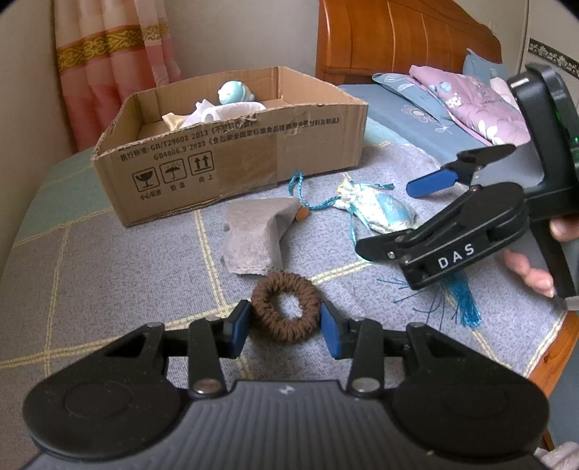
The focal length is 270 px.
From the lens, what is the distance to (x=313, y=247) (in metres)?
0.21

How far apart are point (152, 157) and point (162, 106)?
248 mm

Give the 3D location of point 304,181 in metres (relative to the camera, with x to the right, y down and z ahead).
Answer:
(0.018, -0.063, 0.269)

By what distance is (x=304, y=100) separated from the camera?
35.4 centimetres

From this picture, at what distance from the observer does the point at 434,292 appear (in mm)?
178

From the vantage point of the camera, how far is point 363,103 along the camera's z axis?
229 millimetres

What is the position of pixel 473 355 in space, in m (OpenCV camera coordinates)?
(0.058, 0.035, 0.063)

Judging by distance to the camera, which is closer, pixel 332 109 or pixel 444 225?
pixel 444 225

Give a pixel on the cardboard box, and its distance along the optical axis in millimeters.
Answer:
(246, 162), 227 millimeters

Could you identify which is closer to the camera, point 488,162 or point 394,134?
point 488,162

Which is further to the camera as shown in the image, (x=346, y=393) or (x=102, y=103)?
(x=102, y=103)

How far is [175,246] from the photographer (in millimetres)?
207

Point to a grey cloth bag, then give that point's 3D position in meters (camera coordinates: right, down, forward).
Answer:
(253,235), at (-0.022, -0.006, 0.182)

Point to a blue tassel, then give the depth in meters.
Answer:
(461, 300), 0.168 meters

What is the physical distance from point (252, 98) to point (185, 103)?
0.11 metres

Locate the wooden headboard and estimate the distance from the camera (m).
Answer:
(398, 36), 0.913 m

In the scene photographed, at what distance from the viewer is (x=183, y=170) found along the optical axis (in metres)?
0.21

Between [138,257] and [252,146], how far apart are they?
13.3cm

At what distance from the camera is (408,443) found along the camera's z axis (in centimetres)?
3.9

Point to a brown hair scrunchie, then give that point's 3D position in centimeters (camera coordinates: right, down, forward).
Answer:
[285, 307], at (0.0, 4.0, 16.5)

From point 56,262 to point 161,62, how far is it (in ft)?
2.07

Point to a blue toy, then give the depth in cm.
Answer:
(235, 92), 35.5 cm

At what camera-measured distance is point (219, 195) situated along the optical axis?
24.1cm
